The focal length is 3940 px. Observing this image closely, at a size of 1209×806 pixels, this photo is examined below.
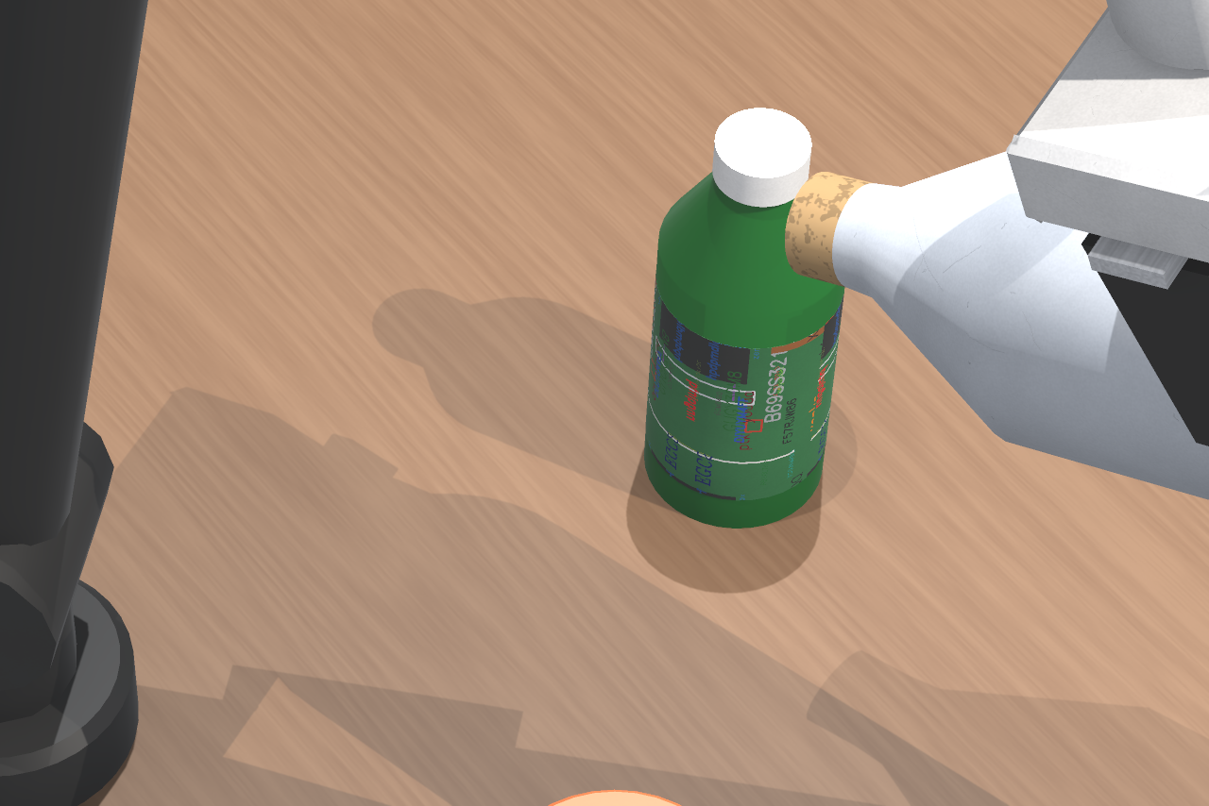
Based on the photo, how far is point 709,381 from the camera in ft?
4.129

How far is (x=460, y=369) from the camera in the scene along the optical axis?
4.439ft

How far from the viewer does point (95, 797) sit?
4.046 feet

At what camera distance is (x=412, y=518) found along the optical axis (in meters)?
1.310

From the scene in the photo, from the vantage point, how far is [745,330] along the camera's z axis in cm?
123.6

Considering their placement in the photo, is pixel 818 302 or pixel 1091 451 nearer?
pixel 1091 451

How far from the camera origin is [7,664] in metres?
1.165

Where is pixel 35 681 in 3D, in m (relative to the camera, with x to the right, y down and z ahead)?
(-0.173, 0.085, 1.200)

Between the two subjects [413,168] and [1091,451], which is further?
[413,168]

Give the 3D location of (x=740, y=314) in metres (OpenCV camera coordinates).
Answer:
(0.042, -0.028, 1.231)

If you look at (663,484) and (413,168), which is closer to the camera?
(663,484)

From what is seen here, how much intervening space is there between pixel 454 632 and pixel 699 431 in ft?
0.337

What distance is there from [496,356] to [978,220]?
35.4 centimetres

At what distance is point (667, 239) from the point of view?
124.5 cm

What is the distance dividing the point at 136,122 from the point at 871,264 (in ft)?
1.414

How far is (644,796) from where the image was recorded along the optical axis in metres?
1.077

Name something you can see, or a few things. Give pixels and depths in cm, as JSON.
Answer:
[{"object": "bottle", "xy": [740, 337], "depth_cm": 123.9}]

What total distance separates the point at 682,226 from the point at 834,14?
0.258 m
